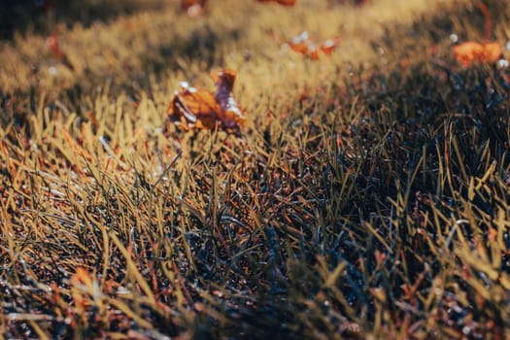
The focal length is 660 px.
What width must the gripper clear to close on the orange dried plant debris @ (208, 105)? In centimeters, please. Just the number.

6.5

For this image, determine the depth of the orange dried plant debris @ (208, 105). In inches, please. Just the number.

24.0

